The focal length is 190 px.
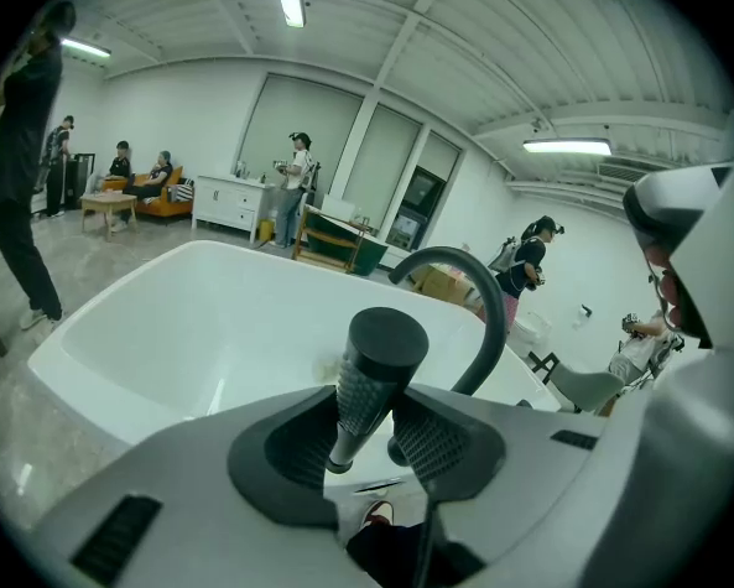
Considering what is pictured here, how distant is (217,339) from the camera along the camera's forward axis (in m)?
0.67

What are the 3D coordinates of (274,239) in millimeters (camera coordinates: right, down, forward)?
(-1363, -812, 2526)

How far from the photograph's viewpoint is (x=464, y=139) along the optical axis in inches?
97.52

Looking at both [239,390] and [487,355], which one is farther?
[239,390]

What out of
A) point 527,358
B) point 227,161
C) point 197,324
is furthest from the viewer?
point 527,358

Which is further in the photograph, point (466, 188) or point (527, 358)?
point (466, 188)

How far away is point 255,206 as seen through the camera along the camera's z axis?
6.619 feet

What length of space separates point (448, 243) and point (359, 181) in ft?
6.32

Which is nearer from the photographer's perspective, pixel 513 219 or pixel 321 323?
pixel 321 323

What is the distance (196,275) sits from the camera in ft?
1.84

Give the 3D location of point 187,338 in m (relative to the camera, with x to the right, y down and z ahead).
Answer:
(-0.638, 0.157, 0.497)

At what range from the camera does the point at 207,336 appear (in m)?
0.61

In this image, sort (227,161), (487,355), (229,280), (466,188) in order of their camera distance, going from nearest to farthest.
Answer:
(487,355) < (229,280) < (227,161) < (466,188)

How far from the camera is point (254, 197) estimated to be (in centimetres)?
196.5

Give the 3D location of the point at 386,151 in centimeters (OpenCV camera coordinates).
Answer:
(32.9, -226.1, 255.8)

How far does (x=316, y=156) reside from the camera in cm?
240.2

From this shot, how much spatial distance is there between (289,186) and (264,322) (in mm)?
2001

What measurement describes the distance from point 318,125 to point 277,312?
9.715ft

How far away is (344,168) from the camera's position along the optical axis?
98.44 inches

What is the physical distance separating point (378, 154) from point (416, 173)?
717mm

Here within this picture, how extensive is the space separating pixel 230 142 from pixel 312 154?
1.24 metres

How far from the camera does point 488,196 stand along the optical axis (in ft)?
9.85

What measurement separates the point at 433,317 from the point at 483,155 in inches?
140.08
